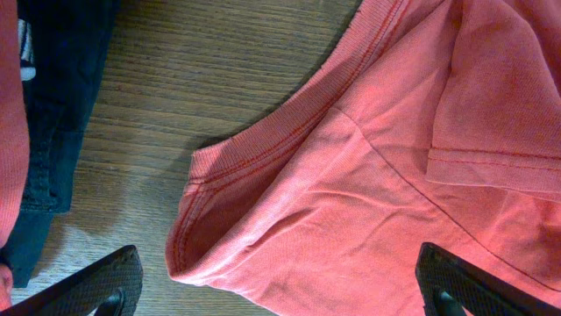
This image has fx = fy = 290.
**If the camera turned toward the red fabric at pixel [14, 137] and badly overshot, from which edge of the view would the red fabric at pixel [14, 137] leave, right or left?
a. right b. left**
a.

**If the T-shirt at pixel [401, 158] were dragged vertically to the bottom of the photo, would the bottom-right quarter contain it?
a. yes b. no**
a.

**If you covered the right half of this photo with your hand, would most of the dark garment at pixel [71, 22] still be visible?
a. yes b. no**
a.

